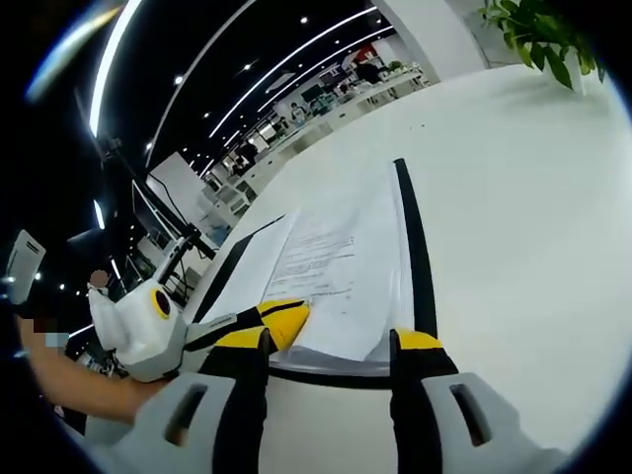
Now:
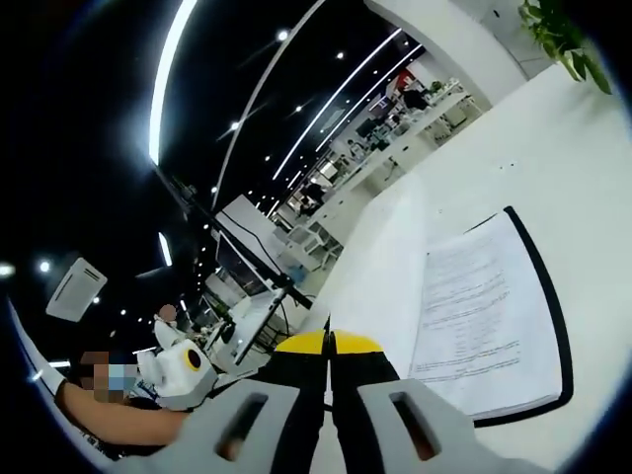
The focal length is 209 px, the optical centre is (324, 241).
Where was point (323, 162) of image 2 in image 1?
[263, 123]
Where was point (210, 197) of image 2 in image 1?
[145, 153]
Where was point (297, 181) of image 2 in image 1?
[235, 140]
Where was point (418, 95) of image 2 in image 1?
[374, 70]
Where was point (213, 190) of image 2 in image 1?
[148, 146]
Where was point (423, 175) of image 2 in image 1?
[341, 137]
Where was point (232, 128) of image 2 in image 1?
[176, 82]
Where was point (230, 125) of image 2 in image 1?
[174, 79]
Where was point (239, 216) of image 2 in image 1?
[171, 174]
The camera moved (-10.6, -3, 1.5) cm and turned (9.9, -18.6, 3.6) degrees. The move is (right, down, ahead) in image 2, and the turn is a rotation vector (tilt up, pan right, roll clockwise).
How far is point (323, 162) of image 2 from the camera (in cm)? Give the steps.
Same point in image 1: (263, 123)
Lens distortion: too large to triangulate
Estimated depth ≈ 540.8 cm
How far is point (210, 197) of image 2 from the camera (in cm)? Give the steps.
Same point in image 1: (145, 153)
Lens distortion: too large to triangulate
Estimated depth ≈ 381.1 cm
